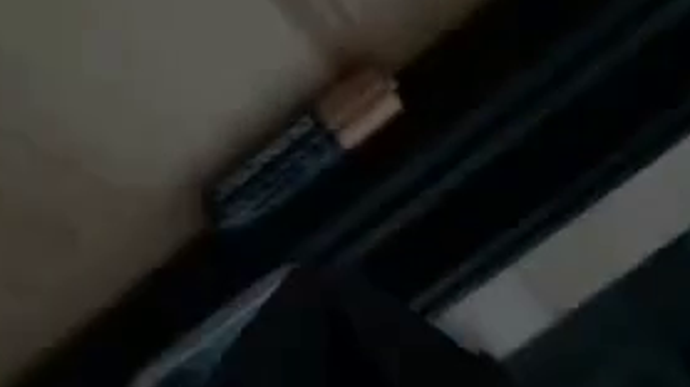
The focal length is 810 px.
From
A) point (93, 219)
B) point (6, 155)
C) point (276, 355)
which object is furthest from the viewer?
point (93, 219)

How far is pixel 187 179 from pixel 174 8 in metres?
0.045

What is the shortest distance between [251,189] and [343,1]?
46 mm

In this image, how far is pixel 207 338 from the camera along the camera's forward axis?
0.184 meters

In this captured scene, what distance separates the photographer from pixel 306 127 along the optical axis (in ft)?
0.576

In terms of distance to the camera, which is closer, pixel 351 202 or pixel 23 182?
pixel 23 182

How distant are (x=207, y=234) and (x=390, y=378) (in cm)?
12.3

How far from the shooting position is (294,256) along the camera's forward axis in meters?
0.187

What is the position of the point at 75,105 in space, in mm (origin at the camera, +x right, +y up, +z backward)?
(-51, 17, -147)

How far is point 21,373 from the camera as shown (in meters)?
0.196

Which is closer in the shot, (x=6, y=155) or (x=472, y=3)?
(x=6, y=155)

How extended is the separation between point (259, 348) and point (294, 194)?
0.347ft

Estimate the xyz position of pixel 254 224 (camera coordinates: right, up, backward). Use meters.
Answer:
(-0.021, -0.007, -0.186)

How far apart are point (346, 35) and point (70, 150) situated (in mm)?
61

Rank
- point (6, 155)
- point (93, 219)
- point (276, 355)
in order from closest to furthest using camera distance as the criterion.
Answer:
point (276, 355) → point (6, 155) → point (93, 219)

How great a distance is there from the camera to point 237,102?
16.6 centimetres

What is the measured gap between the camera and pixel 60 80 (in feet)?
0.465

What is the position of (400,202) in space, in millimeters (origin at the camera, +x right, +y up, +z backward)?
(12, -2, -188)

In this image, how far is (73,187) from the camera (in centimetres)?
16.1

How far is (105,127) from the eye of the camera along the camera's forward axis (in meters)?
0.154

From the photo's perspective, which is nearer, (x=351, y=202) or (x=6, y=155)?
(x=6, y=155)

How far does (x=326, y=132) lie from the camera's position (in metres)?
0.175

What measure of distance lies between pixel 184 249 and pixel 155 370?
3.0 cm
